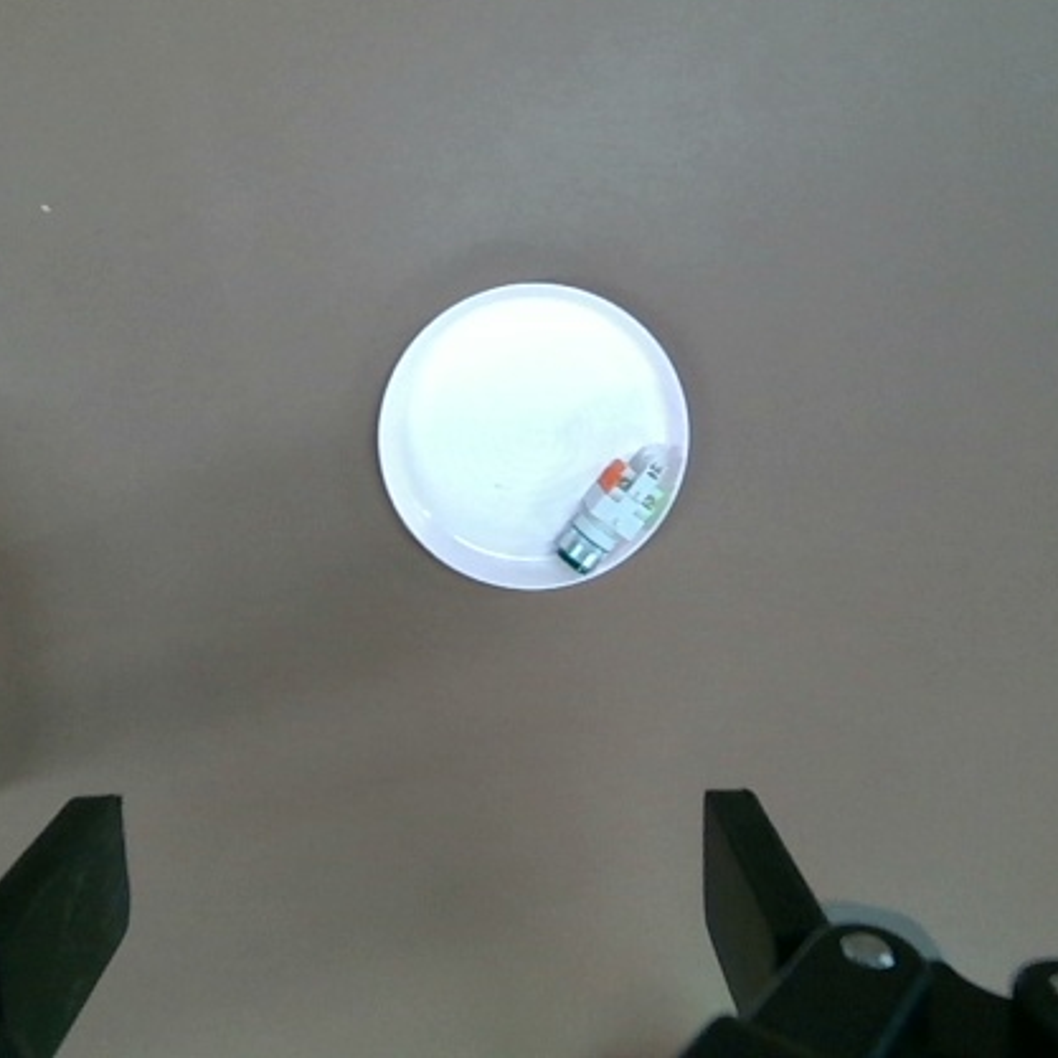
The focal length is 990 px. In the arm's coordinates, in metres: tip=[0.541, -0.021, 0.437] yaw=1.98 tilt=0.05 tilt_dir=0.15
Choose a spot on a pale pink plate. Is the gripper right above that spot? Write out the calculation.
Pale pink plate: at (488, 437)
Spot straight below the gripper: (464, 433)
Error right in the image ≈ 0.014 m
Error up in the image ≈ -0.002 m
Image right, in the arm's axes = (cos(yaw), sin(yaw)) = (cos(1.98), sin(1.98)) = (-0.398, 0.917)
Image up, in the arm's axes = (-sin(yaw), cos(yaw)) = (-0.917, -0.398)
Move = error right × image right + error up × image up = 0.014 × (-0.398, 0.917) + (-0.002) × (-0.917, -0.398) = (-0.004, 0.014) m
New position = tip + move = (0.541, -0.021) + (-0.004, 0.014) = (0.537, -0.007) m
Distance to move = √((-0.004)² + 0.014²) = 0.015 m
Lined up (within 0.02 m)? 0.015 < 0.02, so yes
